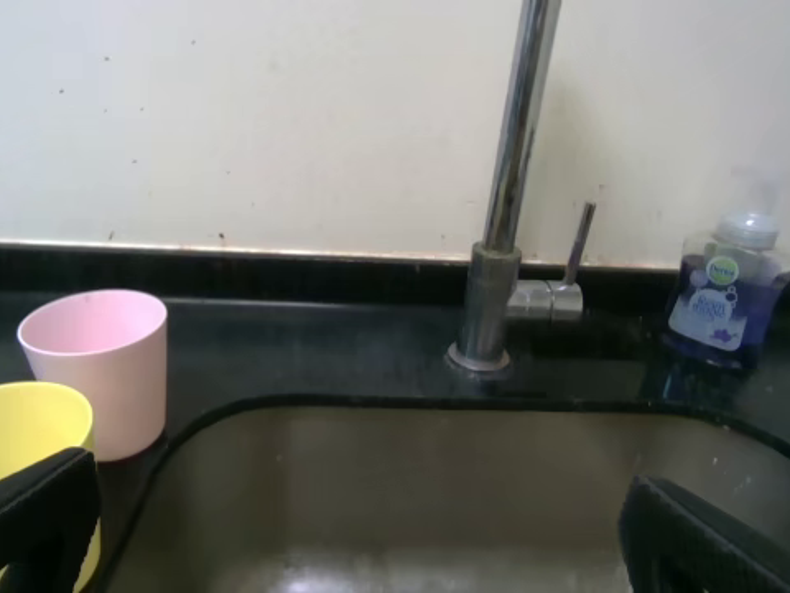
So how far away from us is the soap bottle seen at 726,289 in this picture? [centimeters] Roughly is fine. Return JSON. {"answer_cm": 35}
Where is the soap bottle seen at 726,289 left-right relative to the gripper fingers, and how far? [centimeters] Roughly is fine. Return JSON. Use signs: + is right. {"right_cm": 22}
